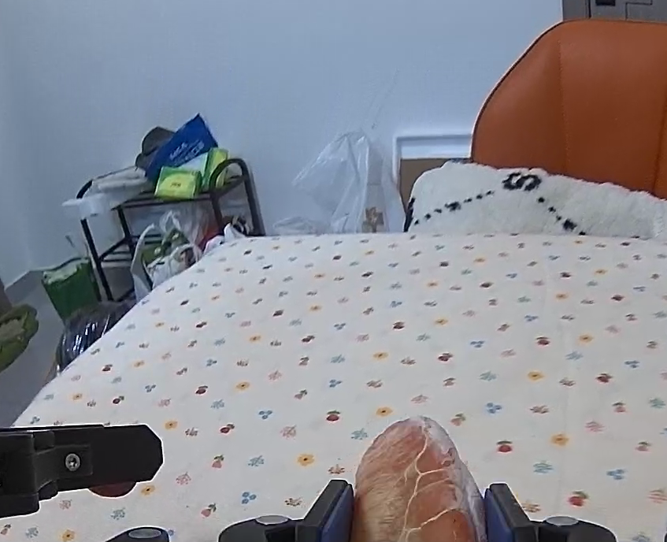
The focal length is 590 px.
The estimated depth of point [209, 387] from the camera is 337 millimeters.
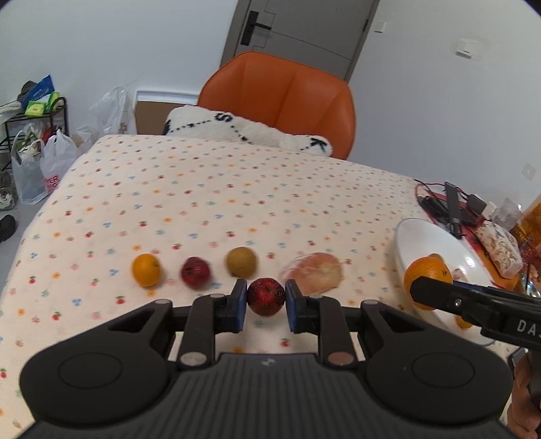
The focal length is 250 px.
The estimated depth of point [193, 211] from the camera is 259 millimeters.
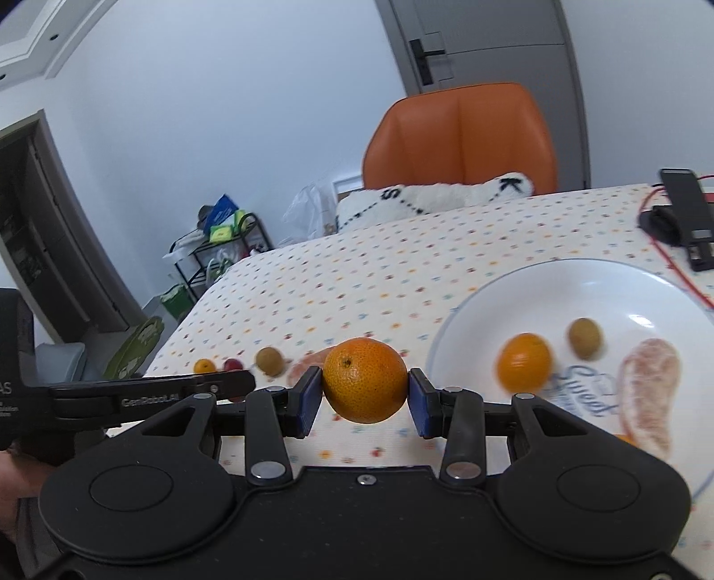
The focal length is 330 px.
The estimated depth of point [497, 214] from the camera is 409 millimeters.
